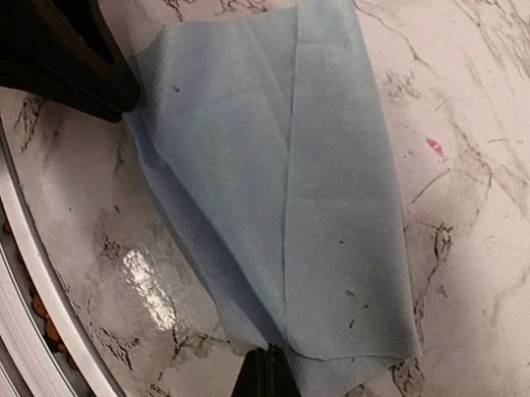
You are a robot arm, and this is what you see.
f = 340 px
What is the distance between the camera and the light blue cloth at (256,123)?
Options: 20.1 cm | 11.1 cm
11.1 cm
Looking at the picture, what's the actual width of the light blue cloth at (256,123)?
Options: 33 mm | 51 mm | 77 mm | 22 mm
77 mm
